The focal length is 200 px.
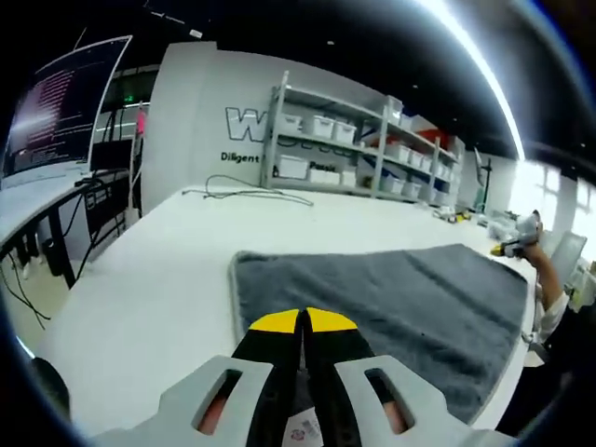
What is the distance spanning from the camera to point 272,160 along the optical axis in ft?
6.838

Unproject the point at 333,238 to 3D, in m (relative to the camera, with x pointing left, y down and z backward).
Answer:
(-0.072, 0.038, -0.443)

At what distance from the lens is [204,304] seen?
18.3 cm

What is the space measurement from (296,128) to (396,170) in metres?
2.348

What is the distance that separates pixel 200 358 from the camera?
11.7 centimetres

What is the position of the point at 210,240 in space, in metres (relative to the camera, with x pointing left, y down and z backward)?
(0.170, 0.035, -0.340)

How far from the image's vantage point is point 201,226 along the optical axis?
394 mm

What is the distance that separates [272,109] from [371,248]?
258.7 cm

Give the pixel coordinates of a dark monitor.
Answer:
(60, 102)

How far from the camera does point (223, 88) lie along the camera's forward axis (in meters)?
2.084

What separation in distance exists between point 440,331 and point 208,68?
3.071 metres

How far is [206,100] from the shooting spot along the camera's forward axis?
6.700 ft

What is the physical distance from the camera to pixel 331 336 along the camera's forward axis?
0.079 metres

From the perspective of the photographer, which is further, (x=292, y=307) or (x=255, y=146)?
(x=255, y=146)

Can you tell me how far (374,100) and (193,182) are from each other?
3.163m

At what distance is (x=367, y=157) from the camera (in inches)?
124.41

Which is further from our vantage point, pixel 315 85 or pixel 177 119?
pixel 315 85

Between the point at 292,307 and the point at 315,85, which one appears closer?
the point at 292,307
